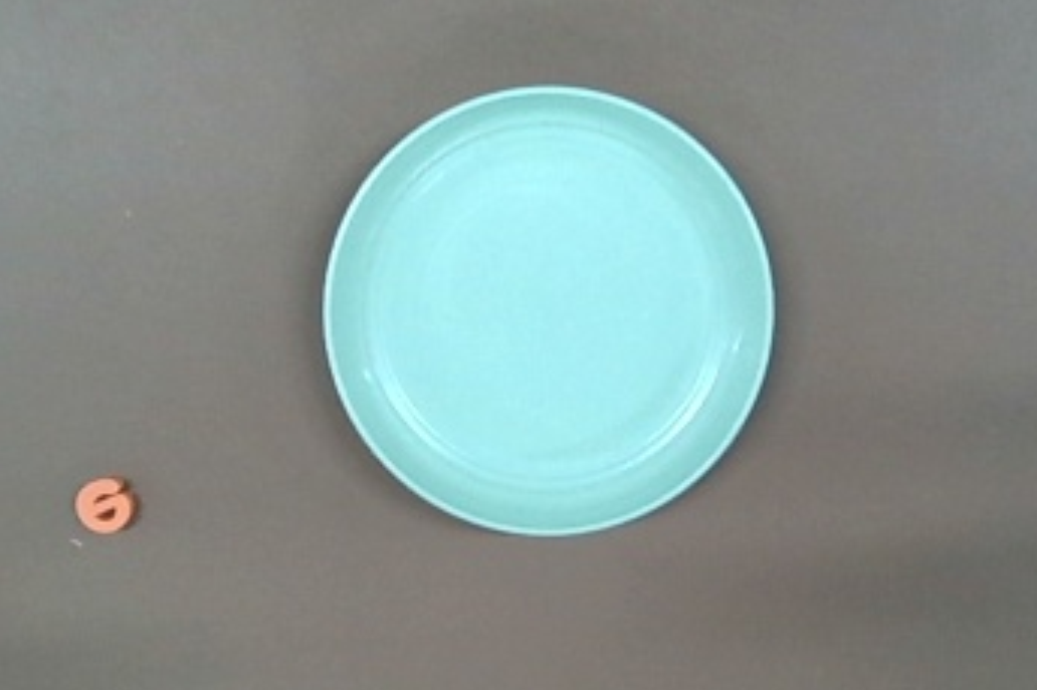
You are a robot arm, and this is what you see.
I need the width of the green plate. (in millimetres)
~200 mm
